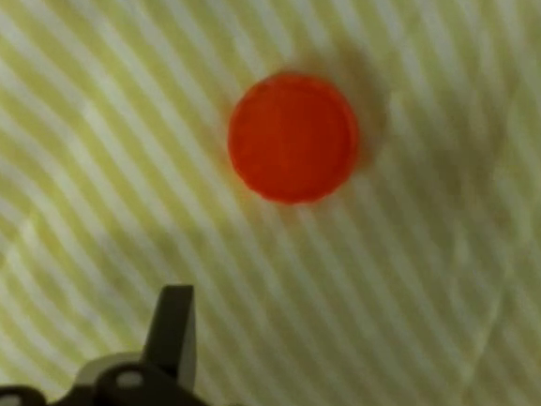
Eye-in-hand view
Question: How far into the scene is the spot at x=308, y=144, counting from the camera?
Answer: 16.3 centimetres

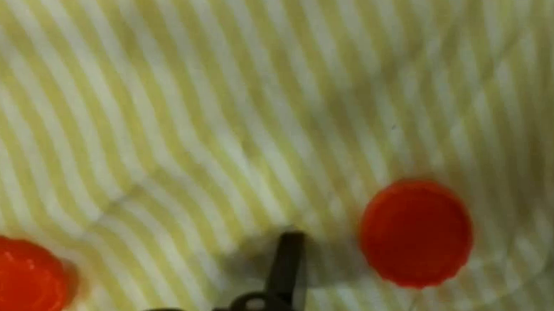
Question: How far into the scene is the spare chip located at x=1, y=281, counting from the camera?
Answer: 15.0 centimetres

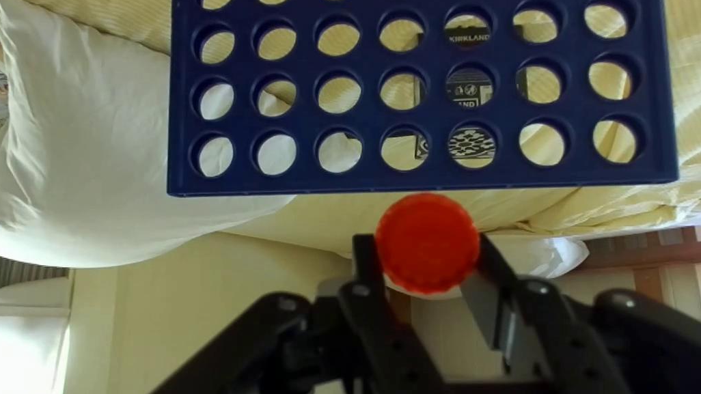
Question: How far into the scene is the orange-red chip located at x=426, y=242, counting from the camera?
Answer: 15.4 centimetres

